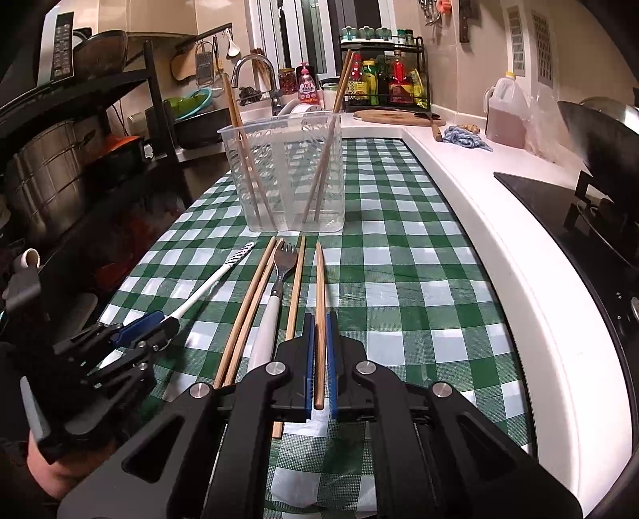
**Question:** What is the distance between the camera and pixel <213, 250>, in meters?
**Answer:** roughly 0.321 meters

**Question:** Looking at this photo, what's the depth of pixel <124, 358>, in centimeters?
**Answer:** roughly 12.7 centimeters

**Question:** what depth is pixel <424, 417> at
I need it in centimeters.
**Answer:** roughly 6.3 centimeters

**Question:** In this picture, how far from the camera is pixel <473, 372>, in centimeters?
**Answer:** roughly 15.7 centimeters

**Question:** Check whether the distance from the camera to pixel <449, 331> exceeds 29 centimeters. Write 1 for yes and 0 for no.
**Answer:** 0

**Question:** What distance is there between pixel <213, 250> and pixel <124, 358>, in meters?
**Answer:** roughly 0.212 meters

